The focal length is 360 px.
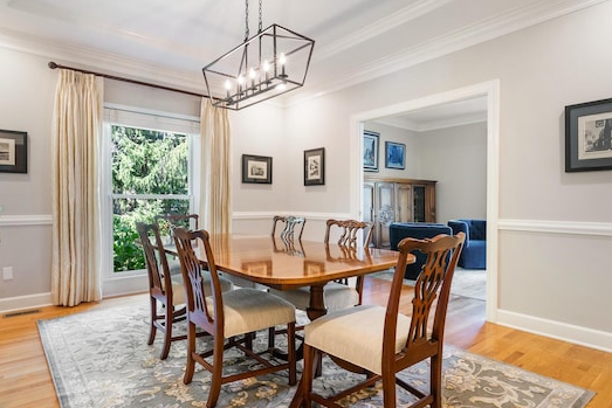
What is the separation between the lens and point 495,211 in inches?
127

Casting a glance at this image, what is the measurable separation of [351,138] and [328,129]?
1.45 feet

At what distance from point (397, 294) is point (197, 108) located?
401cm

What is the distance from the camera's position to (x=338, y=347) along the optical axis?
1.59 m

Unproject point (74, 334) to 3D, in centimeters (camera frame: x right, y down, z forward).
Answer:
(-183, 103, 280)

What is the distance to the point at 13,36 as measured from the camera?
3.34 m

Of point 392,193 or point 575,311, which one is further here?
point 392,193

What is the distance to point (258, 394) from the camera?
1.95m

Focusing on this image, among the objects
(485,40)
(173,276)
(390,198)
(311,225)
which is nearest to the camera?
(173,276)

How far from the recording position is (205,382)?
6.79ft

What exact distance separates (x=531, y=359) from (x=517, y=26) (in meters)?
2.60

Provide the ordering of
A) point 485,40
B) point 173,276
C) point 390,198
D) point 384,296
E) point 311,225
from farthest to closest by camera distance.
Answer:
point 390,198 → point 311,225 → point 384,296 → point 485,40 → point 173,276

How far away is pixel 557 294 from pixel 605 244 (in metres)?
0.51

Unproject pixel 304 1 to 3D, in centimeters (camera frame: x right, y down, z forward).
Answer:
(-1, -172, 302)

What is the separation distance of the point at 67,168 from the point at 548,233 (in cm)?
441

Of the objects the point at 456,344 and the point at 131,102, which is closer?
the point at 456,344

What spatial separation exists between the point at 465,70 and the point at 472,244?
3099mm

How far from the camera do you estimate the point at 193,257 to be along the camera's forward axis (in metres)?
1.84

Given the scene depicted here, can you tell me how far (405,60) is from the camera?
3.87 m

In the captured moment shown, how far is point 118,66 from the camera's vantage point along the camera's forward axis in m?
3.97

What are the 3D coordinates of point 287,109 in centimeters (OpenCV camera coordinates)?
(-29, -145, 546)

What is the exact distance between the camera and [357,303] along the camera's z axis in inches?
99.2

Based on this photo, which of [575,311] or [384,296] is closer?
[575,311]
